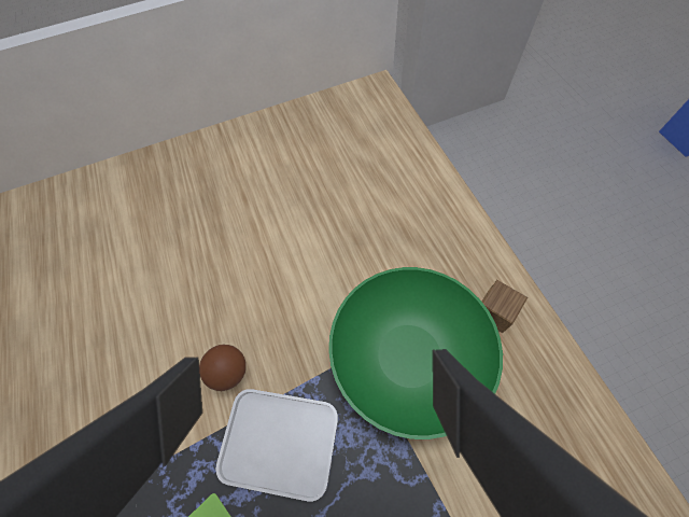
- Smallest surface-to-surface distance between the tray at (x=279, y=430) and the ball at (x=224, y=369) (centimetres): 0.8 cm
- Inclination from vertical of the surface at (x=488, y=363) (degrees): 28°
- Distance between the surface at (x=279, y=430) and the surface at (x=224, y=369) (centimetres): 8.1 cm
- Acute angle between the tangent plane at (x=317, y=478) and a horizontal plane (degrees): 0°
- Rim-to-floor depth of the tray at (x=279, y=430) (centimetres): 0.8 cm
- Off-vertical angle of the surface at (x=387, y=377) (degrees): 86°
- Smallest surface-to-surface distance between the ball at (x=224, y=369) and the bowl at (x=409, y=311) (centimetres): 9.0 cm
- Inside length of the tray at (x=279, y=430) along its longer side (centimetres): 10.0 cm
